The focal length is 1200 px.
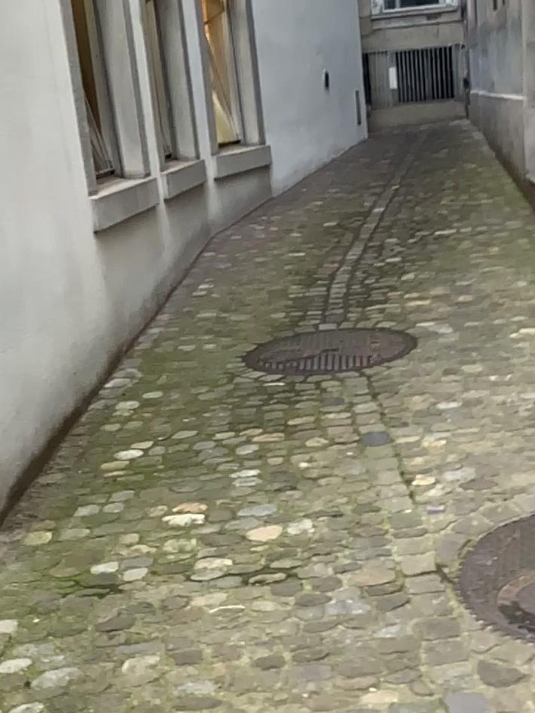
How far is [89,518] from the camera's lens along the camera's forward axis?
372cm

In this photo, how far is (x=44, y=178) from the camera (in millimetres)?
4533

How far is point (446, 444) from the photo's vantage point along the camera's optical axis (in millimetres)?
3900

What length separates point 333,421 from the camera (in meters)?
4.22

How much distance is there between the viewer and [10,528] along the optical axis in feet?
12.3

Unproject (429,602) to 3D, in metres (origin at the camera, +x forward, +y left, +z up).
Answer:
(2.96, -0.40, -0.61)

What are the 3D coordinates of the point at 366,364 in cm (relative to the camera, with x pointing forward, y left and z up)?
(478, -40, -3)

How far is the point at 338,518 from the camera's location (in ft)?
11.4

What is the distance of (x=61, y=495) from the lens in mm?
3931

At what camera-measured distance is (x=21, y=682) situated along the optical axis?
286 cm

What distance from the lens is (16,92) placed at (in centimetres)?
428
